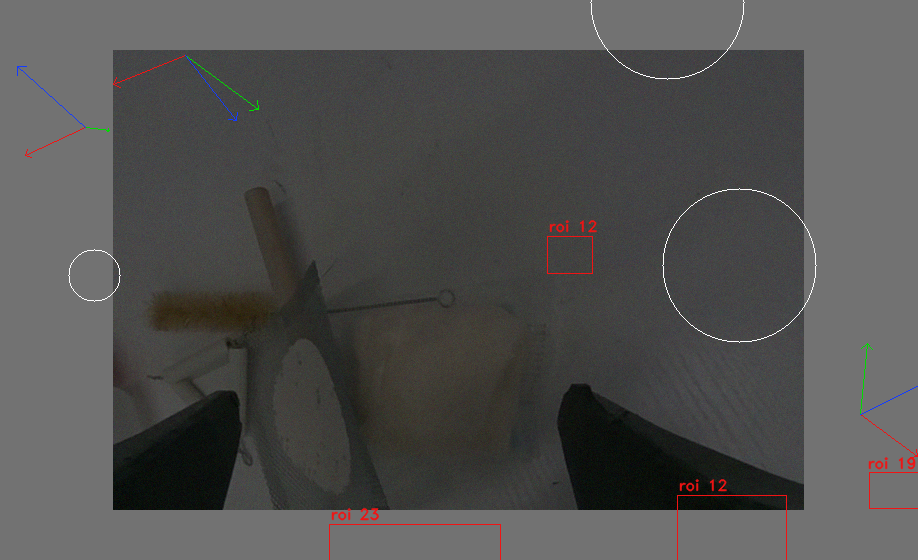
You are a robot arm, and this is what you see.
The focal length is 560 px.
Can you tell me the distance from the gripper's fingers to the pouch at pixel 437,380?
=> 13.5 centimeters
